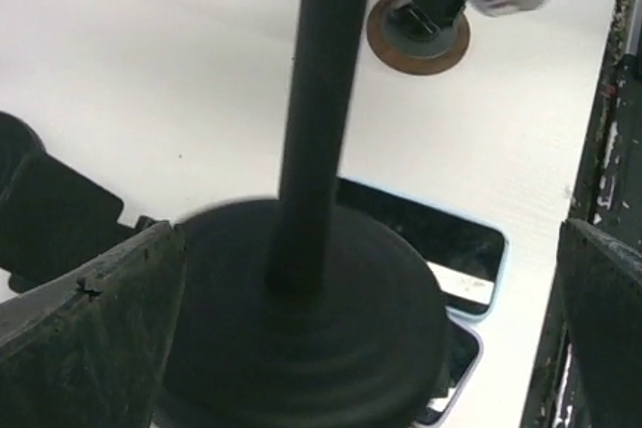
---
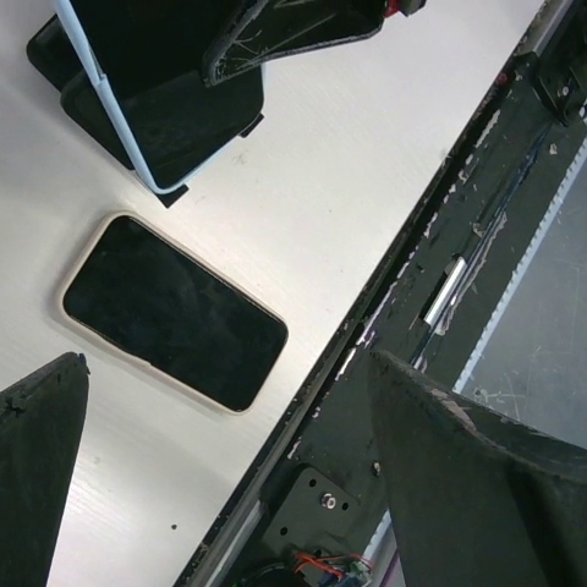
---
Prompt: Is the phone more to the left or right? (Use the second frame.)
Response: left

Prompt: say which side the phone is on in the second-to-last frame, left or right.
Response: right

